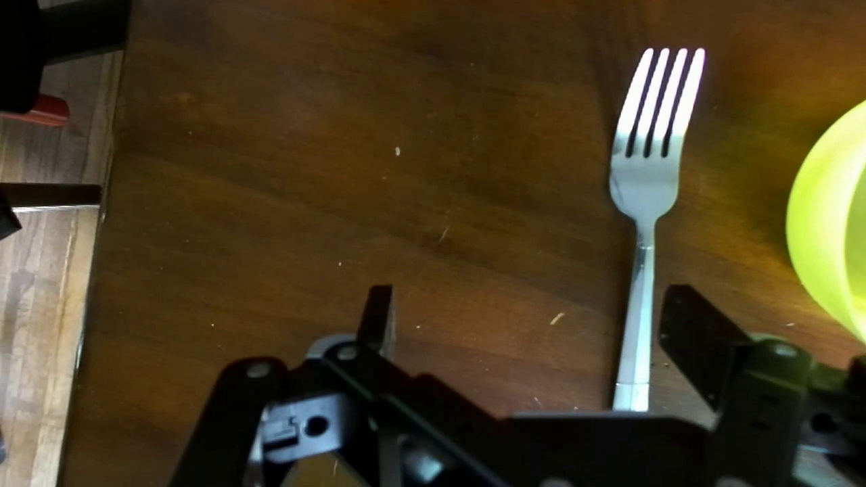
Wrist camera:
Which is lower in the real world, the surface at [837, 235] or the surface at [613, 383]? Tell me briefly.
The surface at [613, 383] is lower.
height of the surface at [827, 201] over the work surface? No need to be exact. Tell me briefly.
Its height is 4 centimeters.
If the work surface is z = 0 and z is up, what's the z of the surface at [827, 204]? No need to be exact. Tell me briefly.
It's 4 centimeters up.
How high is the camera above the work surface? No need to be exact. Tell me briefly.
It's 21 centimeters up.
